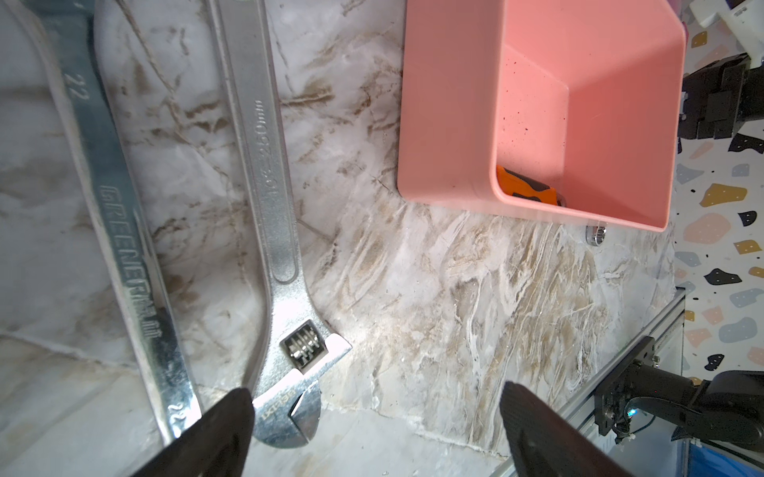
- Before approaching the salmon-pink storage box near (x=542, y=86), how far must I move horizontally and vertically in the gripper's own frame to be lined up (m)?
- 0.160 m to the right, 0.101 m up
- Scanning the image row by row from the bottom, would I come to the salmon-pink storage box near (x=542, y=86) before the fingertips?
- no
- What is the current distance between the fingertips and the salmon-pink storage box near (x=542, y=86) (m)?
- 0.301 m
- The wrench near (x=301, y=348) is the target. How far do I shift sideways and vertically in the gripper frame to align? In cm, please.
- 4.3 cm to the left, 2.6 cm down
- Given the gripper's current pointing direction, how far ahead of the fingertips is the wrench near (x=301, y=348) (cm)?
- 4.6 cm
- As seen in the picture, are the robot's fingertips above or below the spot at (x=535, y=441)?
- above
